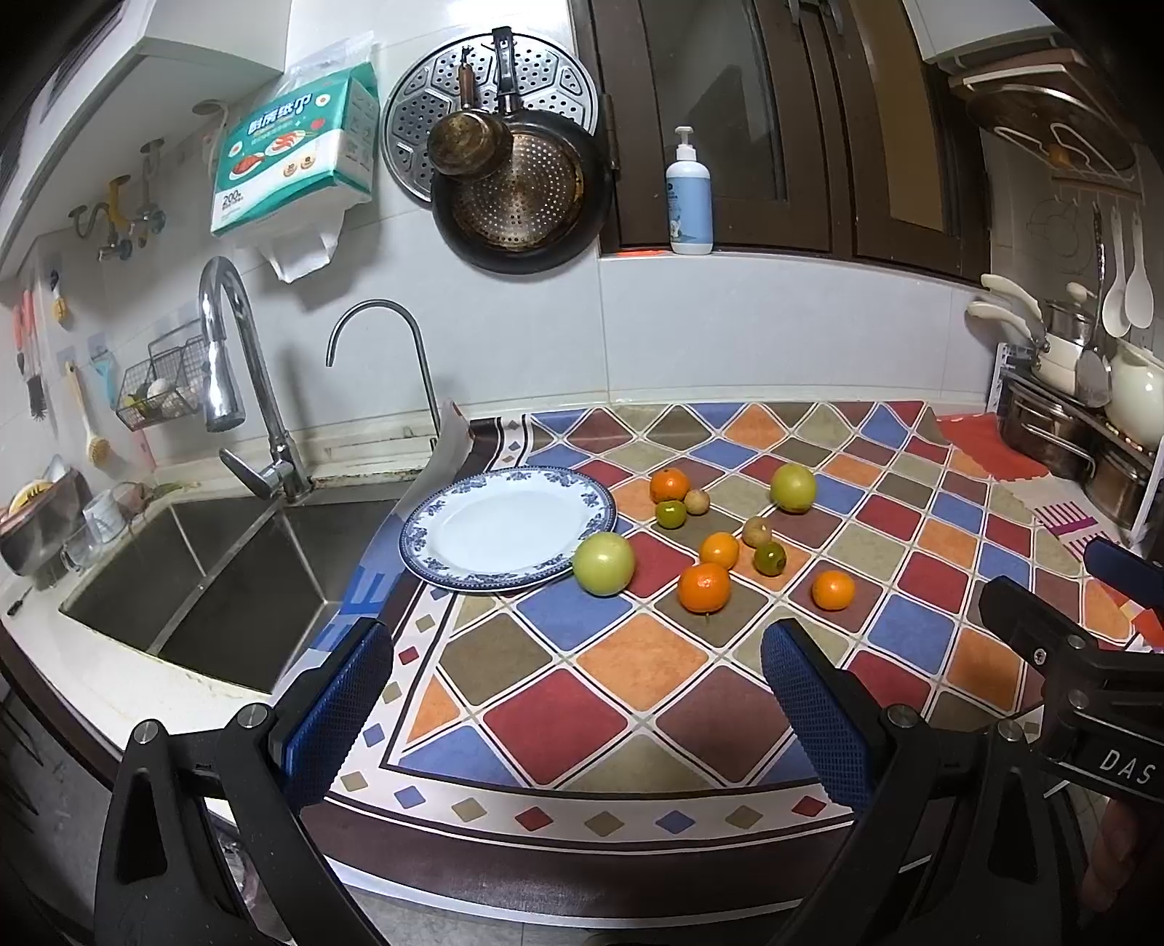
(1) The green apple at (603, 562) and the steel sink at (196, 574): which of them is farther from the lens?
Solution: The steel sink.
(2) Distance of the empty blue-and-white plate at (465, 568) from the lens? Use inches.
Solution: 15.6 in.
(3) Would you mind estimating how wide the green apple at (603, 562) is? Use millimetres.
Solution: 50 mm.
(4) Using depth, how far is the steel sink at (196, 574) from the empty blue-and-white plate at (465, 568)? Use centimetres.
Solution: 44.3 cm.
